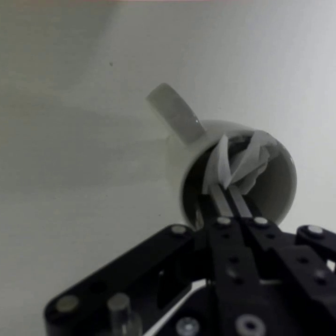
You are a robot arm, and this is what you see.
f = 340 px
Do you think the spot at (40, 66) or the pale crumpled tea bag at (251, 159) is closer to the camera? pale crumpled tea bag at (251, 159)
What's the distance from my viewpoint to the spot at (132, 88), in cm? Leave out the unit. 27.8
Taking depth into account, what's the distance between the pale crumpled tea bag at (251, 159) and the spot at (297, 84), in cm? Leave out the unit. 15.9
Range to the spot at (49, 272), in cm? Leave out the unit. 31.9
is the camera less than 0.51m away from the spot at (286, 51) Yes
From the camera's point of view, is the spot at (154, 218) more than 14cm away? Yes
